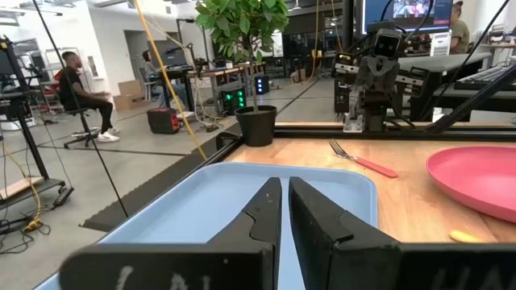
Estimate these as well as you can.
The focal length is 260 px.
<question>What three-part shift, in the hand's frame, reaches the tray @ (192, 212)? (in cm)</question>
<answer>left 12.9, then down 20.4, then forward 29.0</answer>
